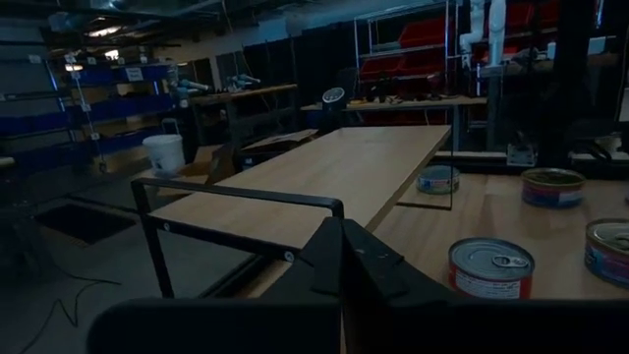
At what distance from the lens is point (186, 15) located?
4516 mm

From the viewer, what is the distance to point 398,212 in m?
0.560

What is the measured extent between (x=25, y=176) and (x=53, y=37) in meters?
1.928

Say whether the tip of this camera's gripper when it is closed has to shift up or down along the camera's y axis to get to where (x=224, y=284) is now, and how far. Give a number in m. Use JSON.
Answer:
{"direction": "down", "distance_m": 0.109}

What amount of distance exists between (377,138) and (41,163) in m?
4.375

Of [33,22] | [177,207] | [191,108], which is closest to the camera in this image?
[177,207]

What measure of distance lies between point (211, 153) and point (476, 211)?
3.280 meters

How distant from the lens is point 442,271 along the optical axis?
389 millimetres

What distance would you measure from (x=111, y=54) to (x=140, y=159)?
4.916ft

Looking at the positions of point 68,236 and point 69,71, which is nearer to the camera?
point 68,236

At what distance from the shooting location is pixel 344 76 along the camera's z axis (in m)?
3.806

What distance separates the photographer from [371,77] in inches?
144.55

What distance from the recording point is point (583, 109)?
57.0 centimetres

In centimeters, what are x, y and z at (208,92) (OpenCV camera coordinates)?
(-123.4, -100.5, 364.6)

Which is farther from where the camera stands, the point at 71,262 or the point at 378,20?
the point at 378,20

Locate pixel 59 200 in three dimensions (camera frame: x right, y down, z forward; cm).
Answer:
(-289.1, 22.0, 354.5)

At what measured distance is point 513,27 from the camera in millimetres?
2679

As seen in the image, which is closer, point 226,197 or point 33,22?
point 226,197

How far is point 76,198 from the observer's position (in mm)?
3585

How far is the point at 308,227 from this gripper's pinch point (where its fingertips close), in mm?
118

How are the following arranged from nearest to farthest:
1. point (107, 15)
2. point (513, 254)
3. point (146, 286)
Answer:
point (513, 254) → point (146, 286) → point (107, 15)

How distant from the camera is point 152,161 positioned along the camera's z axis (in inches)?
139.20

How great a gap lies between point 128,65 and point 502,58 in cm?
433.7

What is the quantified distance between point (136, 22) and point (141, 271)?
13.345ft

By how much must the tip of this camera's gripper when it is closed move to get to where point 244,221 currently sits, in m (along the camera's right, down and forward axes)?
(-0.066, 0.013, 0.137)

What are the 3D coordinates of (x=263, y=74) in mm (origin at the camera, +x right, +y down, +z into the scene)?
(-714, -1444, 4324)

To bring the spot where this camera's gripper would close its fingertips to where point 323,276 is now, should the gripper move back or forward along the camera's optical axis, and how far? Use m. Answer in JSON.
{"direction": "back", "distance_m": 0.044}
